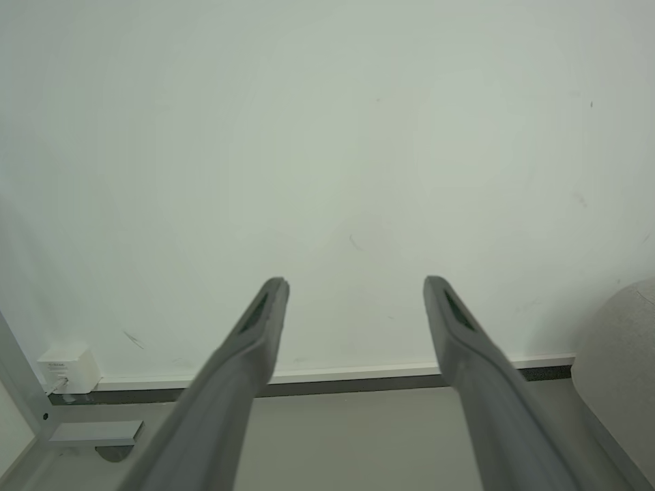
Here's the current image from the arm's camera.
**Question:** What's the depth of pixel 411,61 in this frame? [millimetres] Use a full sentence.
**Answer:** Pixel 411,61 lies at roughly 517 millimetres from the camera.

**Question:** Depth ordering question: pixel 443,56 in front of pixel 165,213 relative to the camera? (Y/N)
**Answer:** Y.

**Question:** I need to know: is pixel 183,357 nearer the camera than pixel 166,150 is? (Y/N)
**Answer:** N.

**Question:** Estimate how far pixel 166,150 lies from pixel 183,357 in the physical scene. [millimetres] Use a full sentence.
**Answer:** Measured point to point, pixel 183,357 and pixel 166,150 are 435 millimetres apart.

